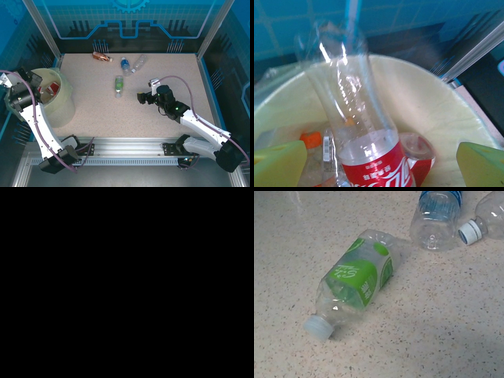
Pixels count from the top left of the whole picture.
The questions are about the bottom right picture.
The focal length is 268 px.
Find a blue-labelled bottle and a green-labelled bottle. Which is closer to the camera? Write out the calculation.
Blue-labelled bottle: at (438, 201), depth ≈ 37.8 cm
Green-labelled bottle: at (356, 279), depth ≈ 31.6 cm
Compare the depths: 31.6 < 37.8
Closer to the camera: green-labelled bottle
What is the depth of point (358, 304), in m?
0.324
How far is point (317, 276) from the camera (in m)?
0.407
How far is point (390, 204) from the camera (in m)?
0.485
